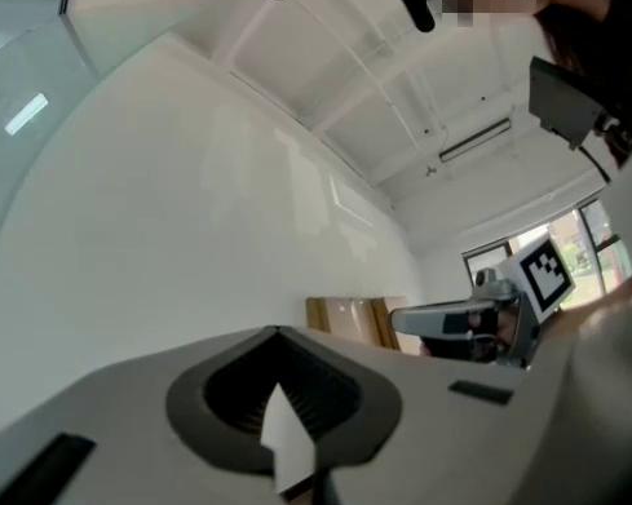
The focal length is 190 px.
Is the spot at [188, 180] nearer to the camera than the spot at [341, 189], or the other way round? Measured from the camera, the closer of the spot at [341, 189] and the spot at [188, 180] is the spot at [188, 180].
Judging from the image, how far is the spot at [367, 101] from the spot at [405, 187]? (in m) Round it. Taking depth into account, the spot at [367, 101] and the spot at [405, 187] are 2.1 m apart.
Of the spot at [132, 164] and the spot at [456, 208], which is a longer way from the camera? Between the spot at [132, 164] and the spot at [456, 208], the one lying at greater depth is the spot at [456, 208].
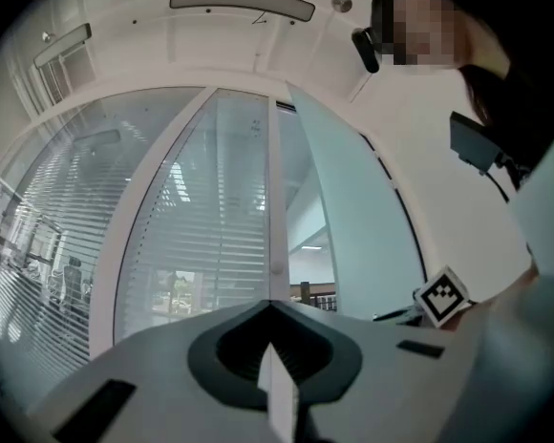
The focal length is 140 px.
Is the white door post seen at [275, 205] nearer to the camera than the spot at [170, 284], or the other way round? Measured from the camera, the closer of the spot at [170, 284] and the white door post seen at [275, 205] is the spot at [170, 284].
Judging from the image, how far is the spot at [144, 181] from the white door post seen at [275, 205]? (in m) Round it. Taking depth into account, the spot at [144, 181] and the white door post seen at [275, 205] are 0.4 m apart.
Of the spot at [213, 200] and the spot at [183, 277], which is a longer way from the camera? Between the spot at [213, 200] and the spot at [183, 277], the one lying at greater depth is the spot at [213, 200].
